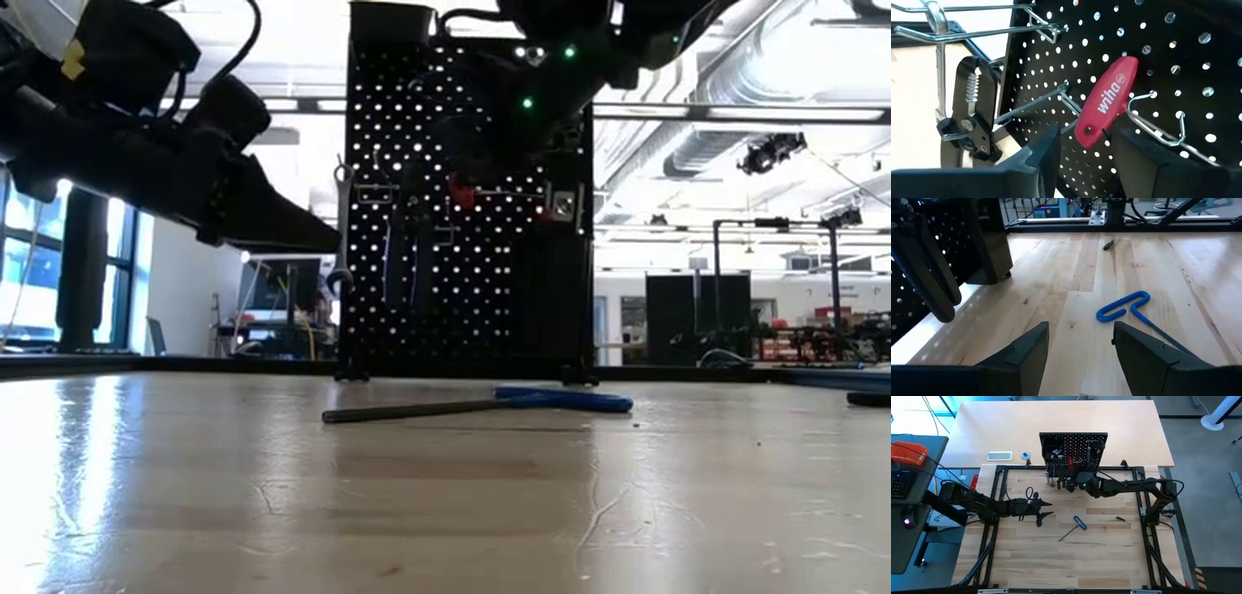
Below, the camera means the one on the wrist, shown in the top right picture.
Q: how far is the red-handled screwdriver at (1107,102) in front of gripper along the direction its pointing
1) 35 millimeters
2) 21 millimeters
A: 2
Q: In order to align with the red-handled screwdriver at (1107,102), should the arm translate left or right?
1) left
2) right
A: 2
